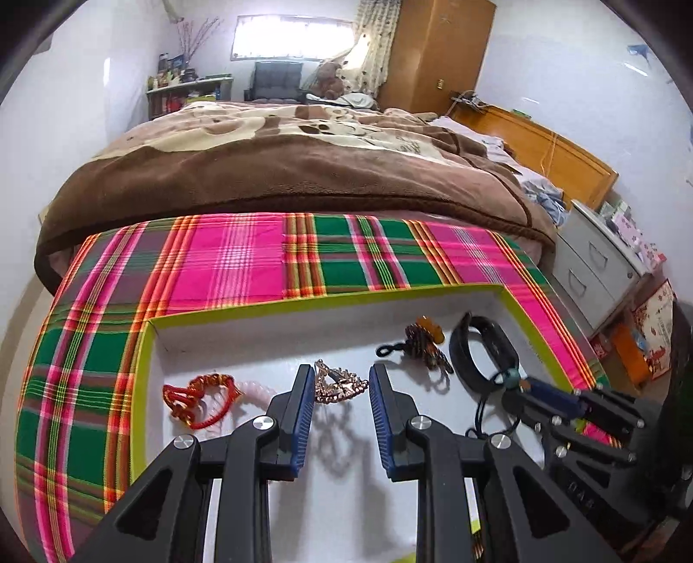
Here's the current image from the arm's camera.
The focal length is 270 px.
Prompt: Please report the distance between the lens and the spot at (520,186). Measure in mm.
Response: 917mm.

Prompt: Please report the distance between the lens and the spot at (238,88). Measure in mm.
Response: 1766mm.

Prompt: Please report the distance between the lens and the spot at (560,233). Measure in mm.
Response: 758mm.

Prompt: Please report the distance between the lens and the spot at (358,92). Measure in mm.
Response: 2022mm.

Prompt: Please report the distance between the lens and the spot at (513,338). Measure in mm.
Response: 204mm.

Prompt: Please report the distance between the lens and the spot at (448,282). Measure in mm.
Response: 250mm.

